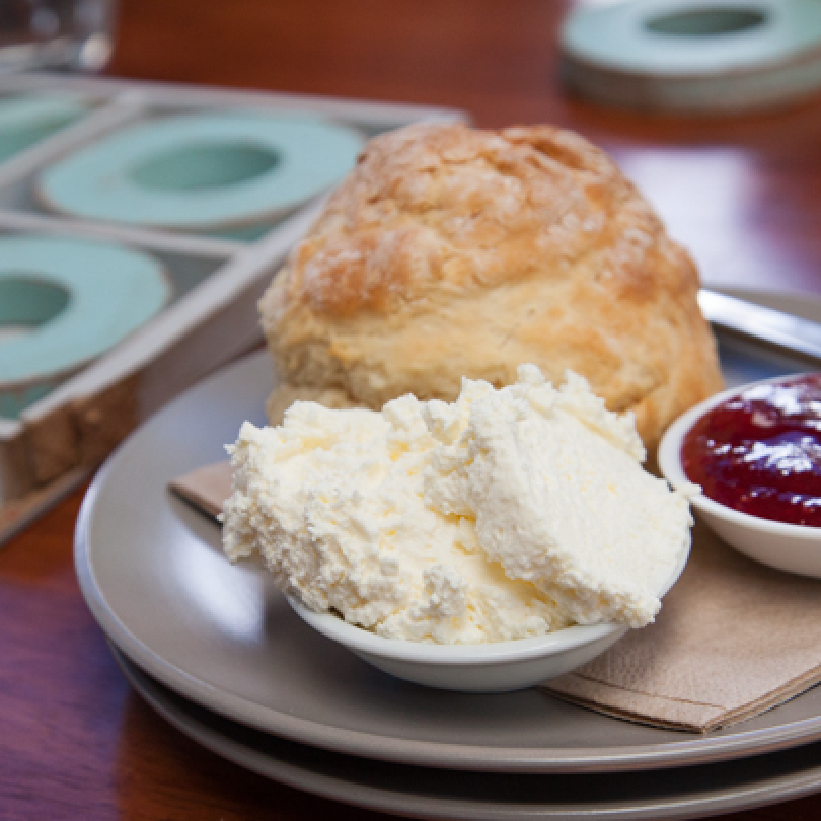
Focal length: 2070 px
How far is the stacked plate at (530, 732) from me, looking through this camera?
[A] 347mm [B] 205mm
A
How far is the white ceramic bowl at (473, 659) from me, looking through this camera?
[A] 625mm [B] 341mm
B
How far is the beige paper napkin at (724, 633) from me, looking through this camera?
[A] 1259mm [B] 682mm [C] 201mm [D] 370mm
D
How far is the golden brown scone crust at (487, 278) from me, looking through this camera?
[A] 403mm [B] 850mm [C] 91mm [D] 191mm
A
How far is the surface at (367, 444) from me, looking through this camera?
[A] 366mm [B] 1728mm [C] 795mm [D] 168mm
A
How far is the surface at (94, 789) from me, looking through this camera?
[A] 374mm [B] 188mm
A
